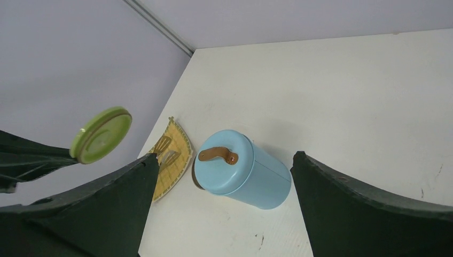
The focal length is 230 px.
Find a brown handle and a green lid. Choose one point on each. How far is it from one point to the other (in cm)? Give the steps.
Brown handle: at (219, 151), depth ~ 35.3 cm
Green lid: at (101, 135), depth ~ 37.1 cm
Offset in the image plane ~ 19.3 cm
Depth offset = 37.1 - 35.3 = 1.8 cm
Distance = sqrt(offset in the image plane**2 + depth offset**2) = sqrt(19.3**2 + 1.8**2) = 19.4 cm
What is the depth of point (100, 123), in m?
0.36
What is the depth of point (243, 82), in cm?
66.6
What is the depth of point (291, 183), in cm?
44.7
